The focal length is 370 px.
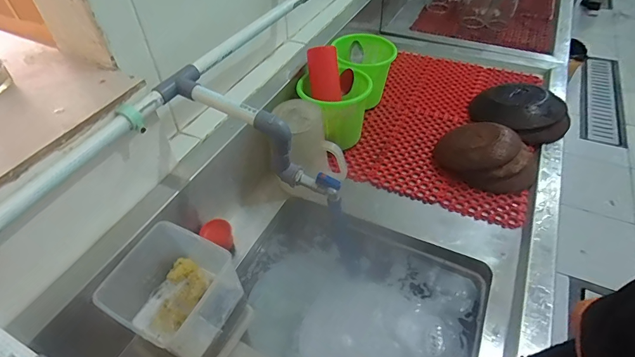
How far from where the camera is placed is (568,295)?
4.591 ft

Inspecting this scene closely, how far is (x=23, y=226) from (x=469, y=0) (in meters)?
1.341

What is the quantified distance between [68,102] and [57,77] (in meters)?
0.076

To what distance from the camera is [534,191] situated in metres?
0.740

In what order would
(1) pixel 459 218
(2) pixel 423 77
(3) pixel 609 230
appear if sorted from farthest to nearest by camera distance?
(3) pixel 609 230
(2) pixel 423 77
(1) pixel 459 218

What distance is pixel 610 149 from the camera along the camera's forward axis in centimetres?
188.2

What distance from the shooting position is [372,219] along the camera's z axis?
0.707m

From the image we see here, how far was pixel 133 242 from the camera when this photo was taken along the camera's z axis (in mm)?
506

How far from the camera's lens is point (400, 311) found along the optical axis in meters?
0.632

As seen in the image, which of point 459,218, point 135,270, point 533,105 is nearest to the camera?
point 135,270

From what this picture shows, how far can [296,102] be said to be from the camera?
692 mm

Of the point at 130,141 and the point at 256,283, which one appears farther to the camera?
the point at 256,283

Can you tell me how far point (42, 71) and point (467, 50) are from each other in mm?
1025

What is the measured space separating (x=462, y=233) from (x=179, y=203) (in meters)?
0.496

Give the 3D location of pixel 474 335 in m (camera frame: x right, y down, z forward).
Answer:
(0.247, 0.247, 0.606)

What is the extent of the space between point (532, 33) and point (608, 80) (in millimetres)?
1351

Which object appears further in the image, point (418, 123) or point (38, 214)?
point (418, 123)

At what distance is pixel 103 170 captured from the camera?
1.583 ft

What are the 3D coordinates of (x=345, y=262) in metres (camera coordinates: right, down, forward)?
(0.050, 0.153, 0.685)

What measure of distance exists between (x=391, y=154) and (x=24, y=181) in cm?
65.5

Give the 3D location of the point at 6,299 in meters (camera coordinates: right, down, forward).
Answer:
(-0.343, 0.134, 0.399)

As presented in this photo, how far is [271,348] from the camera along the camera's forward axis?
2.083 ft

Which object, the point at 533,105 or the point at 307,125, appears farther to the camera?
the point at 533,105
